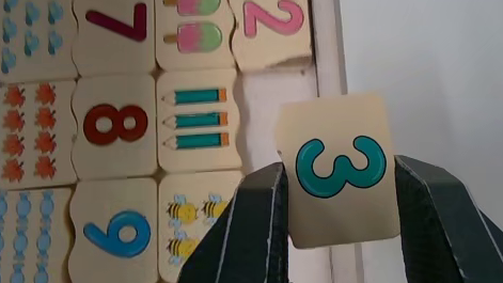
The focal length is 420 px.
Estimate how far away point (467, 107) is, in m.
0.152
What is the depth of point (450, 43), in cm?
15.5
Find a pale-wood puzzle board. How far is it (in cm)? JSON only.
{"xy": [256, 152], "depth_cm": 14.4}
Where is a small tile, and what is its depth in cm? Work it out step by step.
Pixel: (272, 37)
Edges: (236, 25), (309, 19)
Span in the image = sqrt((309 - 236)^2 + (25 - 19)^2) = 73 px
Real span ≈ 2.6 cm
Distance from the camera = focal length * real span / span in the image = 420 * 2.6 / 73 = 15.0 cm
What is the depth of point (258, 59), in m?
0.148
